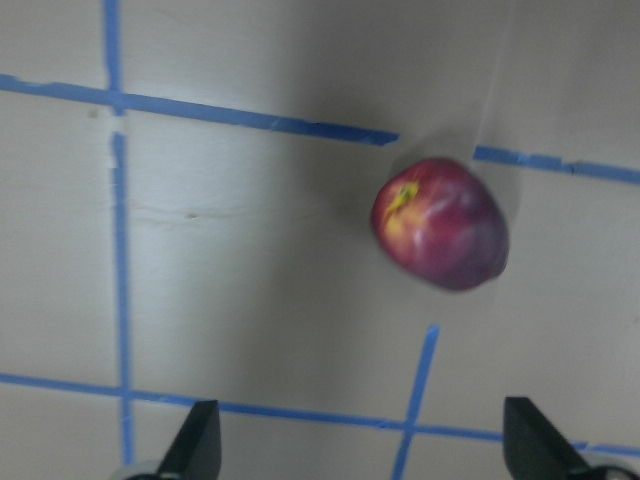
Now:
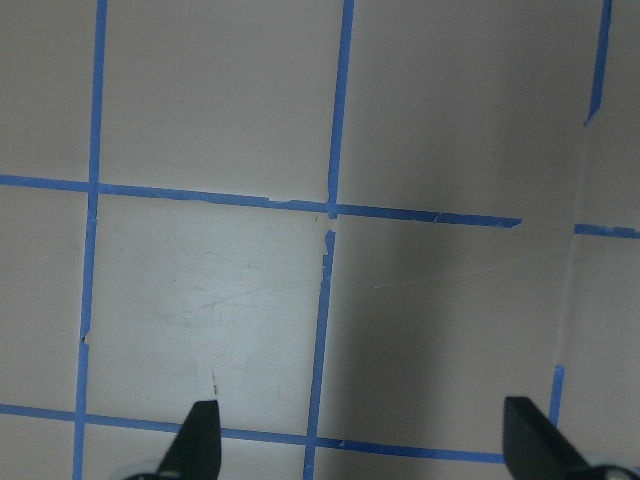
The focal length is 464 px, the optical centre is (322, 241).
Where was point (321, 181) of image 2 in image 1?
[96, 55]
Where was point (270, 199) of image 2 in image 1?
[20, 79]
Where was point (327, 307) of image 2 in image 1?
[124, 241]
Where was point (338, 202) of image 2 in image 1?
[125, 90]
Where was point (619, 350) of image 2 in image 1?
[509, 315]
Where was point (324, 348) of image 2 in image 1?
[125, 292]
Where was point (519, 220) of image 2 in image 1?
[395, 136]
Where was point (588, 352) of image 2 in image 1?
[469, 315]
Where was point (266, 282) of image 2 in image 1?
[34, 202]
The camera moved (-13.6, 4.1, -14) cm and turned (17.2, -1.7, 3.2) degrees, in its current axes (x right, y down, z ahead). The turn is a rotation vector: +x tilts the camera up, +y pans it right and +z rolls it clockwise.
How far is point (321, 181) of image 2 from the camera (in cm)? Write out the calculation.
In image 1: (96, 55)
Lens distortion: small
Without the rotation = (96, 55) rotated by (-17.2, 1.7, -3.2) degrees = (121, 216)
Shift in x = 121 − 321 = -200 px
Pixels from centre = 121 − 322 = -201 px
Depth = (focal length × move right − pixels from centre × move ahead) / shift = (464 × (-13.6) − (-201) × (-14)) / (-200) = (-6310.4 − 2814) / (-200) = -9124.4 / (-200) = 45.6 cm
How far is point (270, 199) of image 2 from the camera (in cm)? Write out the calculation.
In image 1: (20, 79)
Lens distortion: small
Without the rotation = (20, 79) rotated by (-17.2, 1.7, -3.2) degrees = (49, 241)
Shift in x = 49 − 270 = -221 px
Pixels from centre = 49 − 322 = -273 px
Depth = (focal length × move right − pixels from centre × move ahead) / shift = (464 × (-13.6) − (-273) × (-14)) / (-221) = (-6310.4 − 3822) / (-221) = -10132.4 / (-221) = 45.8 cm
